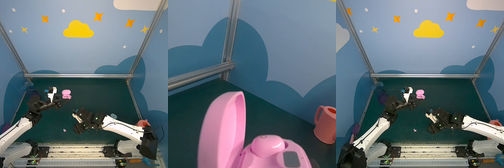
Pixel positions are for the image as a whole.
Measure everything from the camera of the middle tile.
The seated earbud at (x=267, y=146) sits 8.5 centimetres from the camera.
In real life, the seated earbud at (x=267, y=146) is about 1.9 centimetres long.
